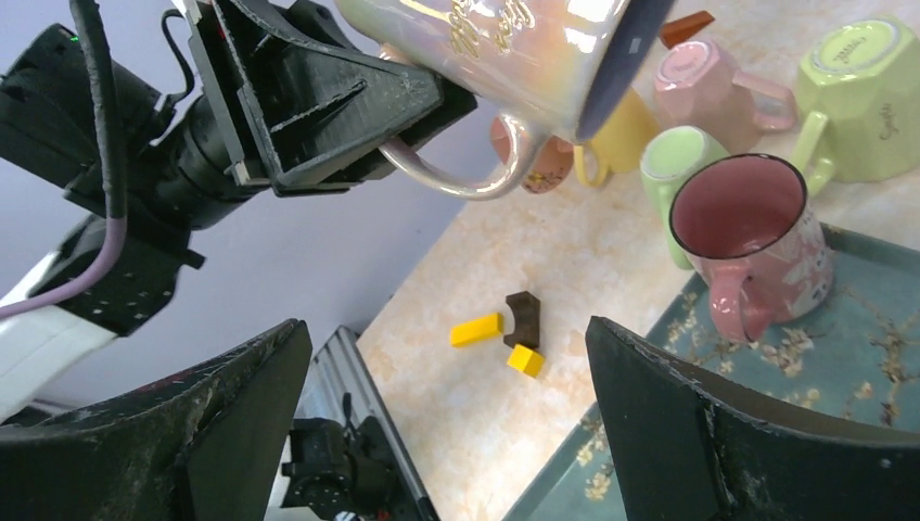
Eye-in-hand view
**Question:** If this photo were cut into a left photo and a right photo, which one, right or left, would the pink mug seen at (745, 227) mostly fit into?
**Answer:** Right

**Question:** Taking max over x of the image's centre point and the pink mug seen at (745, 227), which would be picked, the object or the centre?
**Answer:** The object

**Question:** If the tray seen at (834, 360) were pushed sideways toward the image's nearest edge, would it go right or left?
**Answer:** Right

**Question:** Suppose the cream mug seen at (547, 56) and the pink mug seen at (745, 227) were shifted, keeping their distances from the camera, so it looked straight through both. Which would be in front, the pink mug seen at (745, 227) or the cream mug seen at (547, 56)?
**Answer:** The cream mug

**Question:** Suppose the cream mug seen at (547, 56) and the pink mug seen at (745, 227) were shifted, keeping their distances from the camera, so it looked straight through both. Which would be at the back, the pink mug seen at (745, 227) or the cream mug seen at (547, 56)?
**Answer:** The pink mug

